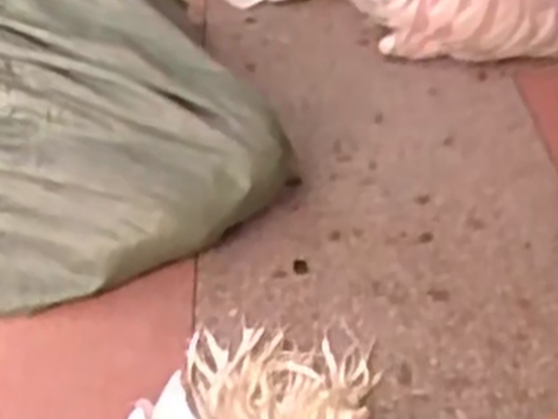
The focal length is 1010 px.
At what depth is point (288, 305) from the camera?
1316 mm

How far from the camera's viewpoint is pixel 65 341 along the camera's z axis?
1.230 metres

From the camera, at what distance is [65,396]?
1180 millimetres

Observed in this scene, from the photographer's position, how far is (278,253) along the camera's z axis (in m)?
1.391

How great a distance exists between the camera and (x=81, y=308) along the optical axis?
127.4cm

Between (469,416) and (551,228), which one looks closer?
(469,416)

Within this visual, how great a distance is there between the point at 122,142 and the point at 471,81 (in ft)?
2.239

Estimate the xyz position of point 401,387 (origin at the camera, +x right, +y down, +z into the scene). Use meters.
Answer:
(0.143, 0.208, 1.205)

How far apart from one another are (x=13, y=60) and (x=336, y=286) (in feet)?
1.790

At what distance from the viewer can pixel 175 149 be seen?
132.1 cm

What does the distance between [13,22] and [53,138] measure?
0.209 m

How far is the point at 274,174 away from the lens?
1.338 metres

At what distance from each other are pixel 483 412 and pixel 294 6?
1063 millimetres

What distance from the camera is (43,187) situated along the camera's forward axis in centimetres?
128.9

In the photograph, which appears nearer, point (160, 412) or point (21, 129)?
point (160, 412)

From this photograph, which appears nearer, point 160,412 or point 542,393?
point 160,412

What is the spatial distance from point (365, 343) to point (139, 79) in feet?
1.517

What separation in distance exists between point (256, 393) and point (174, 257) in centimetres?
24.7

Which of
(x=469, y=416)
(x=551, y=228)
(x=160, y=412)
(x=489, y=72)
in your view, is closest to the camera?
(x=160, y=412)

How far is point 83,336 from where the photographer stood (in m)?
1.239

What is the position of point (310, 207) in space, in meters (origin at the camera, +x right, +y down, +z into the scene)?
(0.045, -0.003, 1.485)

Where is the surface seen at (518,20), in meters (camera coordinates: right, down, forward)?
(0.417, -0.330, 1.765)

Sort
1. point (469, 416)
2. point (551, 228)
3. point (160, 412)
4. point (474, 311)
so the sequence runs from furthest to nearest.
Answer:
point (551, 228) → point (474, 311) → point (469, 416) → point (160, 412)
